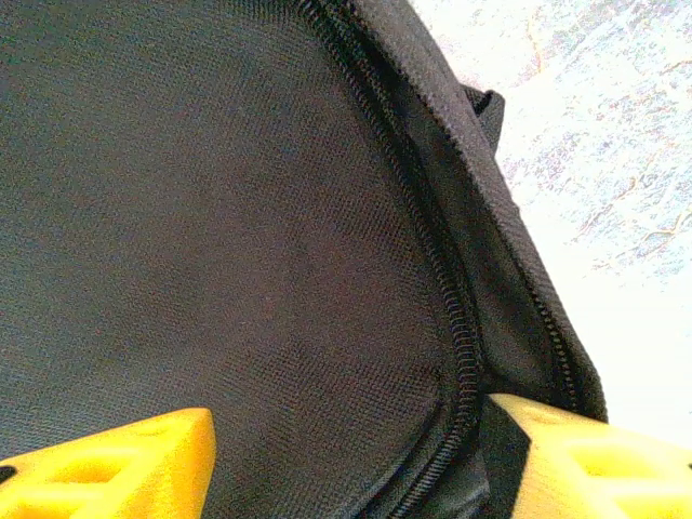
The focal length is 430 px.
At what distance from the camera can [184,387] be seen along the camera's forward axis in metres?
0.155

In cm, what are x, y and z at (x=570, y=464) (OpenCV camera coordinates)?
(3.4, 3.0, 6.2)

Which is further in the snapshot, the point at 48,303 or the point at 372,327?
the point at 48,303

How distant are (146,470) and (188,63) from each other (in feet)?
0.403

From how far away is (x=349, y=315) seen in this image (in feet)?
0.446

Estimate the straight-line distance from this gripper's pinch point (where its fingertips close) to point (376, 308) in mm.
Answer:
44

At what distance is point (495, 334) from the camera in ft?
0.356

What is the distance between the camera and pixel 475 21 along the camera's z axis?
6.08 inches

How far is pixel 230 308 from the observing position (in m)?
0.151

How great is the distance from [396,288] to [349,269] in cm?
1.6

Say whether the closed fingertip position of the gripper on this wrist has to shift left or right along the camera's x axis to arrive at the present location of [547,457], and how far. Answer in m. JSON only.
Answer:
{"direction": "right", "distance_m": 0.030}

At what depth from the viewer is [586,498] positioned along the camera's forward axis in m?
0.055

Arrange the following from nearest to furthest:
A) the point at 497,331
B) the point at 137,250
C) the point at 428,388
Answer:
the point at 497,331 < the point at 428,388 < the point at 137,250

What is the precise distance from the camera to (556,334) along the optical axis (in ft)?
0.279

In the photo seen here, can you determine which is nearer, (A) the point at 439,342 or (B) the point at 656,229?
(A) the point at 439,342

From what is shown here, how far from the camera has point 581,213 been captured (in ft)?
0.543

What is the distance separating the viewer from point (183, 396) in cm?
15.5

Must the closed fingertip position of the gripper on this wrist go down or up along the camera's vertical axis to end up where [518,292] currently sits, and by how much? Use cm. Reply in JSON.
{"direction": "up", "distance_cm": 2.8}

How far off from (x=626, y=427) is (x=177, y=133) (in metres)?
0.217

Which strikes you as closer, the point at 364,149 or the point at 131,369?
the point at 364,149

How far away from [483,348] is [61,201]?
0.513 feet

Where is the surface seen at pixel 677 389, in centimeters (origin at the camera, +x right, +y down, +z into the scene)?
(14.2, 5.4, 17.7)

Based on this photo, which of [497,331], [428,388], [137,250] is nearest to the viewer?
[497,331]

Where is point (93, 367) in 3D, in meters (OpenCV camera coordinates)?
(-0.096, 0.041, 0.163)

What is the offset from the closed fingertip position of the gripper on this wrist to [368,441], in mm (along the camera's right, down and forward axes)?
(7, 22, 40)

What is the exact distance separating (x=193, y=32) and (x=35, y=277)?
110mm

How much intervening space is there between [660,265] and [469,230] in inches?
4.58
